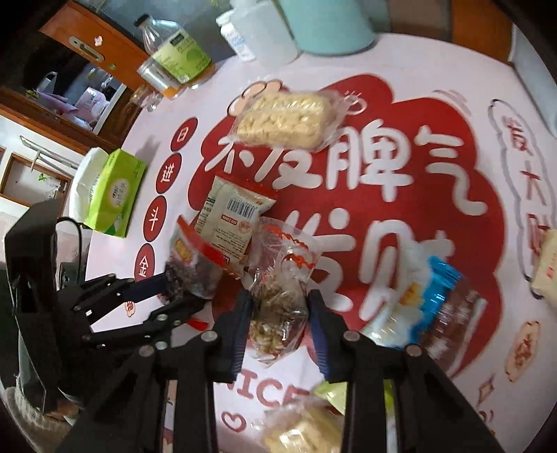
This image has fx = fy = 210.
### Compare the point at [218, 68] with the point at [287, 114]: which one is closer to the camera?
The point at [287, 114].

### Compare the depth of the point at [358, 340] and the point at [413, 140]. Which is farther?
The point at [413, 140].

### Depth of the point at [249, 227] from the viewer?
6.7 inches.

